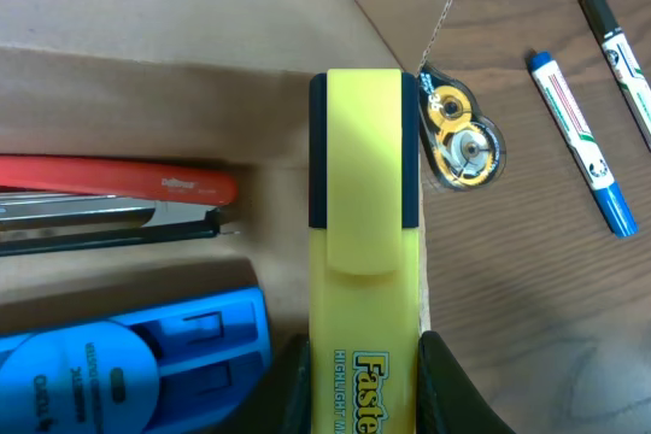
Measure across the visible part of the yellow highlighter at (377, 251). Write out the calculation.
Actual span ≈ 2.3 cm
Endpoints: (310, 251), (418, 251)
Apparent span = 418 − 310 = 108 px
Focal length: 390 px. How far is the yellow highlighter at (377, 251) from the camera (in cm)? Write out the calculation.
Depth = focal length × actual span ÷ apparent span = 390 × 2.3 ÷ 108 = 8.3 cm
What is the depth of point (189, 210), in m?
0.171
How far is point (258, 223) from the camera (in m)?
0.196
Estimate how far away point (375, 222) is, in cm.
8.0
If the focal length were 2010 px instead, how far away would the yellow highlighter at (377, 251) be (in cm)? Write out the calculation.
Depth = focal length × actual span ÷ apparent span = 2010 × 2.3 ÷ 108 = 42.8 cm
